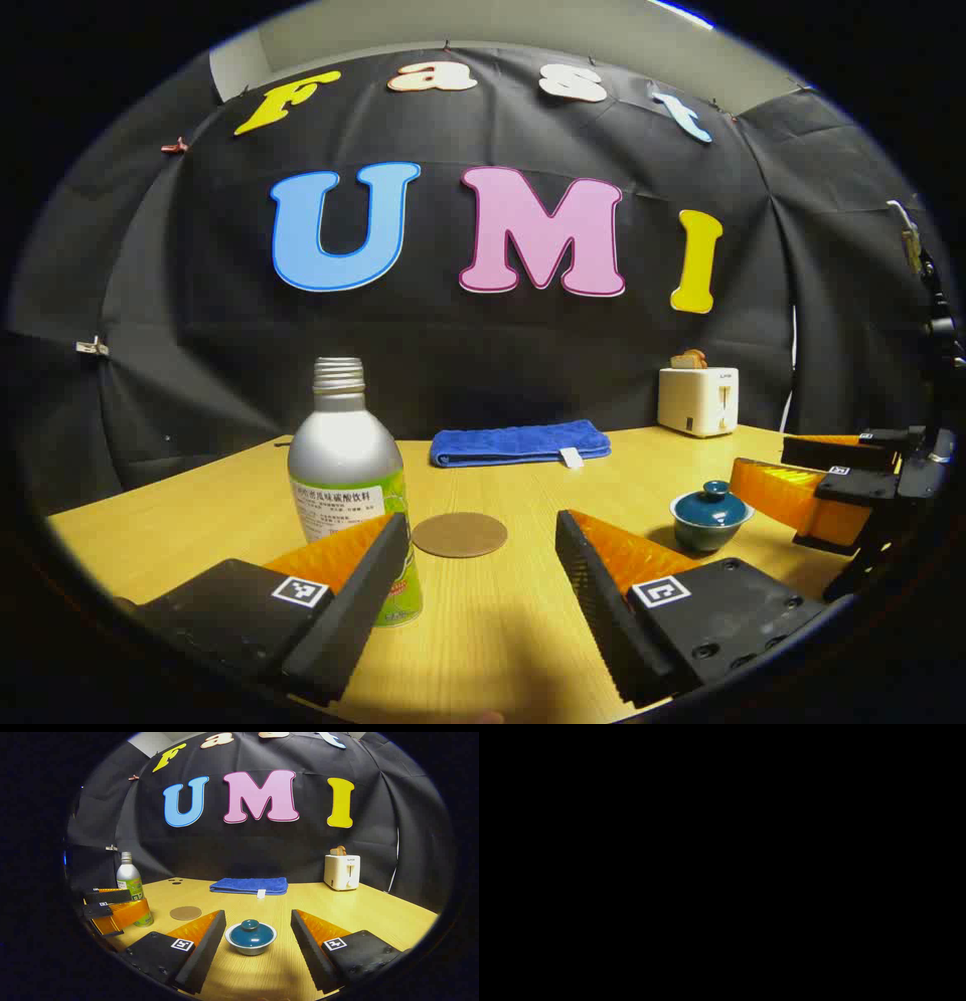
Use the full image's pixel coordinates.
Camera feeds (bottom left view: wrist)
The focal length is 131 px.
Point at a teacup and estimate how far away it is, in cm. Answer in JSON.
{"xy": [251, 942], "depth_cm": 15.2}
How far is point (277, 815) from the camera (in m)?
0.64
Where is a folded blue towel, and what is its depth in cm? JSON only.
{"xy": [250, 885], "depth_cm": 62.0}
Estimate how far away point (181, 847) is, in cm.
74.4
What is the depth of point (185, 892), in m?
0.53
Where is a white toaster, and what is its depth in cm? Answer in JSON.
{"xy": [342, 871], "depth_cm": 48.4}
